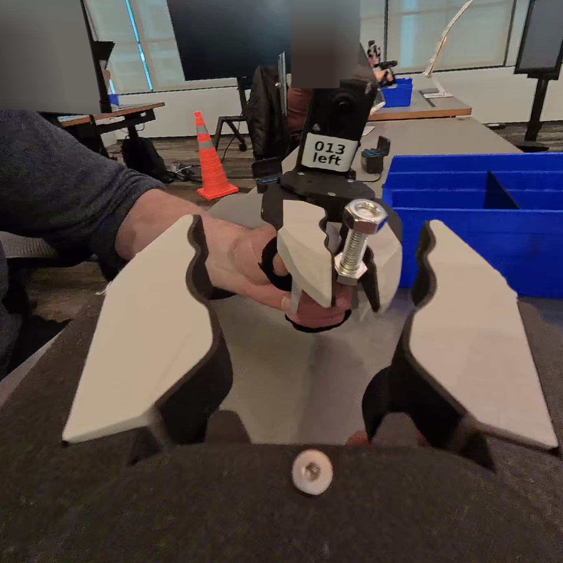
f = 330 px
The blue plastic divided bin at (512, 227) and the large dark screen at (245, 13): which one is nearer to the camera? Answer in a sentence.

The blue plastic divided bin is nearer the lens.

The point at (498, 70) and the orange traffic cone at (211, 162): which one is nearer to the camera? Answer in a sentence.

The orange traffic cone at (211, 162) is nearer the lens.

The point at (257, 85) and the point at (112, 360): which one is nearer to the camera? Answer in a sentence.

The point at (112, 360) is nearer the lens.

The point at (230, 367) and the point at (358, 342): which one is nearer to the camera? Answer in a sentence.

The point at (230, 367) is nearer the lens.

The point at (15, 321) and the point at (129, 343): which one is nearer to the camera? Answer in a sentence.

The point at (129, 343) is nearer the lens.

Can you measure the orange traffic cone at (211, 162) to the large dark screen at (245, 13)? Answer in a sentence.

I'd say 1685 mm.

